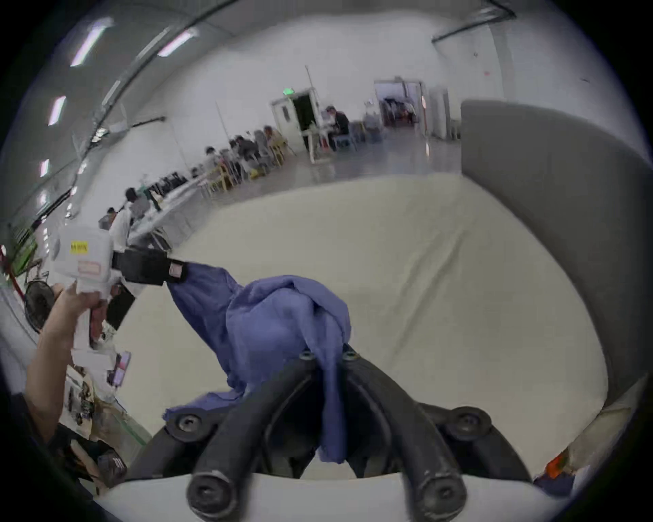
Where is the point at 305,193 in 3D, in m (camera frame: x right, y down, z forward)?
(-0.133, -0.429, 1.175)

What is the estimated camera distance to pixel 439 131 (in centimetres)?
462.1

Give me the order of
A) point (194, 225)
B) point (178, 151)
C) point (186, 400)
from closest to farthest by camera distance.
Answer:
point (186, 400) → point (194, 225) → point (178, 151)

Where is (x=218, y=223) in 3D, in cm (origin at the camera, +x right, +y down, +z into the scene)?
(-70.4, -24.8, 112.3)

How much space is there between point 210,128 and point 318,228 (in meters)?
8.11

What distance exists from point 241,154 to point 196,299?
4835 mm

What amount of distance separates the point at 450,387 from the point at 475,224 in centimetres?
64.2

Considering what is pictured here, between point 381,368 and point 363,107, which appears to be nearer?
point 381,368

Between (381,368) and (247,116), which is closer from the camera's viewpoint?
(381,368)

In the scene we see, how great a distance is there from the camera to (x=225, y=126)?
5.44 m

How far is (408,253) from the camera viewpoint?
583 mm

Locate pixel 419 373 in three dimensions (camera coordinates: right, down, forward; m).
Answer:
(0.188, 0.227, 0.318)

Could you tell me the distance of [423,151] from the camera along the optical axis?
13.199 feet

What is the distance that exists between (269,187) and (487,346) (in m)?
3.67

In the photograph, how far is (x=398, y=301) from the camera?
0.46 metres

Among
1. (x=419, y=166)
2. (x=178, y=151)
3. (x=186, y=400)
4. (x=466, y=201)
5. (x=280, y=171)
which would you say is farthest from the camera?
(x=178, y=151)

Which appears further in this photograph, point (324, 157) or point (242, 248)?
point (324, 157)

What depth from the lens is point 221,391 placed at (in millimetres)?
344

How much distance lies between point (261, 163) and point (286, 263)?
4474mm

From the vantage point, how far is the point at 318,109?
5160 millimetres

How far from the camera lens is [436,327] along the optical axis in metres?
0.38

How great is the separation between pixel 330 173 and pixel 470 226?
9.938 feet

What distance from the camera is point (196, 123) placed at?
16.924ft
